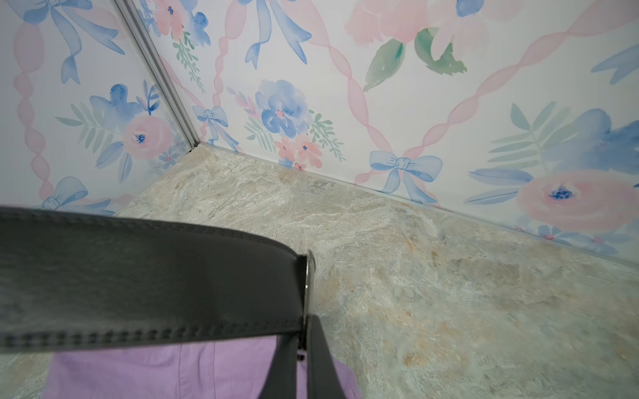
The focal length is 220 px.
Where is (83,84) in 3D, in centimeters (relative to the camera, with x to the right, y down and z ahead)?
(-52.4, -25.3, 52.7)

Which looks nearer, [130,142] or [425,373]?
[425,373]

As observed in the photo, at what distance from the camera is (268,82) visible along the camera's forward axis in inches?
20.28

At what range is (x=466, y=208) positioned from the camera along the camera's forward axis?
48.4cm

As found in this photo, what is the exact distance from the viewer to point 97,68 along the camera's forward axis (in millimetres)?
539

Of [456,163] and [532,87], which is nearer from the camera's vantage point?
[532,87]

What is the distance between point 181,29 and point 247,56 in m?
0.187

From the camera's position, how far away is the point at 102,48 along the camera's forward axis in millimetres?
538

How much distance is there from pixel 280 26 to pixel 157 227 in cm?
47.1

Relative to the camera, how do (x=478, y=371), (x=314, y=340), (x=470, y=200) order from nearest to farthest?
(x=314, y=340)
(x=478, y=371)
(x=470, y=200)

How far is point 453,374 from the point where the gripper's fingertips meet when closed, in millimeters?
348

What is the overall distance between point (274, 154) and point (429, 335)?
1.745 feet

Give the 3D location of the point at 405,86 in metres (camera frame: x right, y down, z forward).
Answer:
(0.175, -0.185, 0.392)

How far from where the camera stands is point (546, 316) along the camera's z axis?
1.131 ft

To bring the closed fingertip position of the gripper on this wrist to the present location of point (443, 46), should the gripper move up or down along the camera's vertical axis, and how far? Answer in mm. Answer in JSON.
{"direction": "up", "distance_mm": 265}

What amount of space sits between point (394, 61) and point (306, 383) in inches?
17.14

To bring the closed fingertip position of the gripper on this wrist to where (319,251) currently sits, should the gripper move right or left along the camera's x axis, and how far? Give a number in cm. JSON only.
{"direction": "right", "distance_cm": 2.6}

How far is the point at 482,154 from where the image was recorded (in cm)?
40.4

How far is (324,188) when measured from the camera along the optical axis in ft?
1.858

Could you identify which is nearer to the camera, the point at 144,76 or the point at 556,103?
the point at 556,103

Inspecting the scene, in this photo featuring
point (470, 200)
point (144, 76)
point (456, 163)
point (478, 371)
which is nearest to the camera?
point (478, 371)

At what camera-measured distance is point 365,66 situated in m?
0.400

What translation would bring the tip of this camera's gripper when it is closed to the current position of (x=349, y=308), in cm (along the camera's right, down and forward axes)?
(7.4, 12.3, 28.6)

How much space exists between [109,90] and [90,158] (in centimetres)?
17.1

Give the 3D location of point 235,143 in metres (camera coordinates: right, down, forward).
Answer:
(-0.223, -0.166, 0.716)

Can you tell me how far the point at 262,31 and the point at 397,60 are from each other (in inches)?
10.57

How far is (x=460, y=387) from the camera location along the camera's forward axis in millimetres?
303
